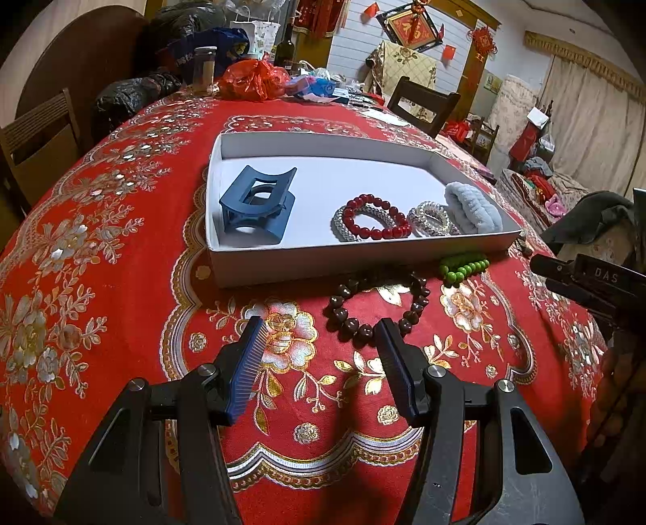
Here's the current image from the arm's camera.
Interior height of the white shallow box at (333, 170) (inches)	1.2 inches
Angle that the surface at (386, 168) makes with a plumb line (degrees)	89°
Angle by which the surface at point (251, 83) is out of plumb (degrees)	41°
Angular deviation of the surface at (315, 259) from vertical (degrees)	5°
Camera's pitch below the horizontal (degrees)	45°
